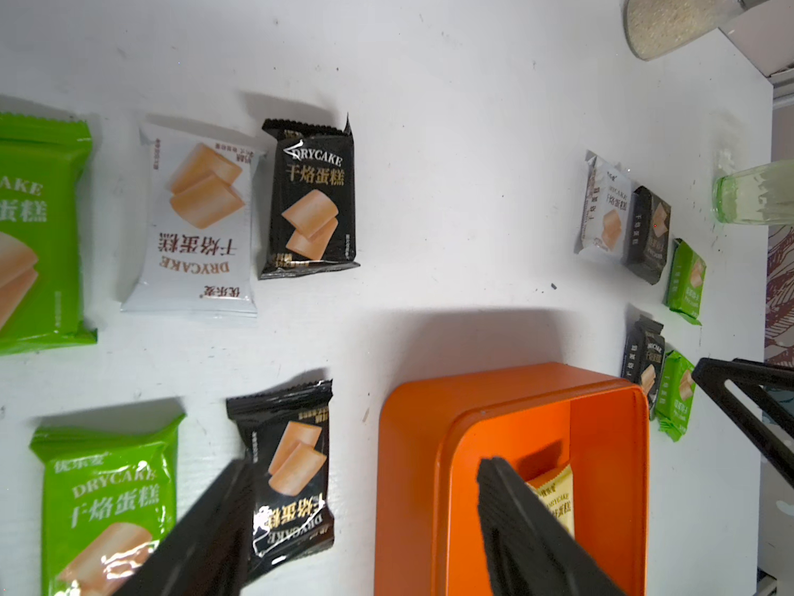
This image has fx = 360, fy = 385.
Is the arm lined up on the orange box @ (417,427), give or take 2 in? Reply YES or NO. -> NO
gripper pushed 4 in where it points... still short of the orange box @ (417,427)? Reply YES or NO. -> NO
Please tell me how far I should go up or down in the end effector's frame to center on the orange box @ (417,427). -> 2.5 in down
